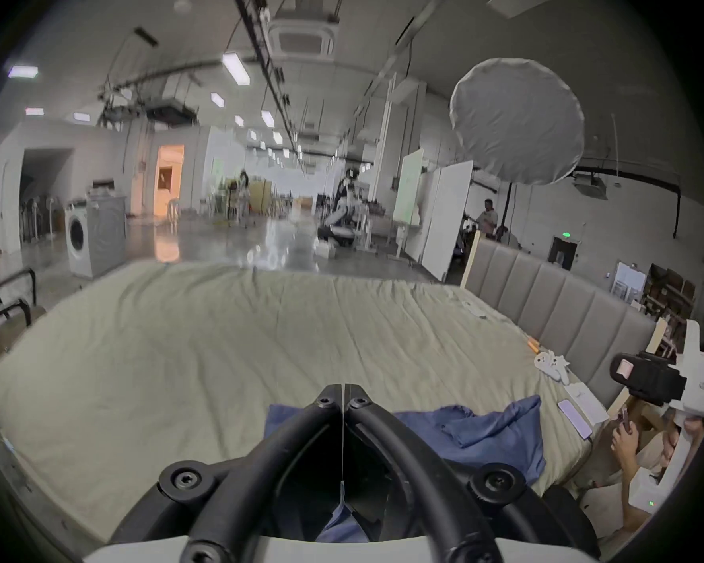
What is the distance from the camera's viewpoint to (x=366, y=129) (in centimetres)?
635.6

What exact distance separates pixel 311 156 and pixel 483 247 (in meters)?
7.22

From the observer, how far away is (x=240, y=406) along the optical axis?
339mm

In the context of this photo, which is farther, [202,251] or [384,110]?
[384,110]

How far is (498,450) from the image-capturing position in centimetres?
28.7

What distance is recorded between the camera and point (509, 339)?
2.595ft

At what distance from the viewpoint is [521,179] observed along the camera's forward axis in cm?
110.0

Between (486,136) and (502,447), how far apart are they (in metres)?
1.50

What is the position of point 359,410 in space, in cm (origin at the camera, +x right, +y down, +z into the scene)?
(0.4, 5.2, 8.2)

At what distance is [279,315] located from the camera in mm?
682

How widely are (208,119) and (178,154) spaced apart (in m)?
1.53

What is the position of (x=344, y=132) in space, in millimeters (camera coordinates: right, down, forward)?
(-220, -5154, 6783)

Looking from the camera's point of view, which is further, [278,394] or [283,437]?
[278,394]

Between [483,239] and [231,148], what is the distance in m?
7.77

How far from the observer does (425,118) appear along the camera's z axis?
543.9 cm

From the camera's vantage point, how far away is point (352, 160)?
22.223ft

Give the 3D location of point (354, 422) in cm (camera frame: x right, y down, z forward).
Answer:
(0.2, 5.7, 8.0)

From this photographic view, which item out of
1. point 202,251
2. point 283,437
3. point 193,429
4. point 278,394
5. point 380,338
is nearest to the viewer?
point 283,437

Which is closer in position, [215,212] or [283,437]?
[283,437]

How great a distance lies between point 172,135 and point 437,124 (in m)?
8.15

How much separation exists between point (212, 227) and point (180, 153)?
334.2 cm

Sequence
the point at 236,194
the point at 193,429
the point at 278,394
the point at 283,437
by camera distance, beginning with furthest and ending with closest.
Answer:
the point at 236,194 → the point at 278,394 → the point at 193,429 → the point at 283,437

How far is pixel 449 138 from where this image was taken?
227.98 inches
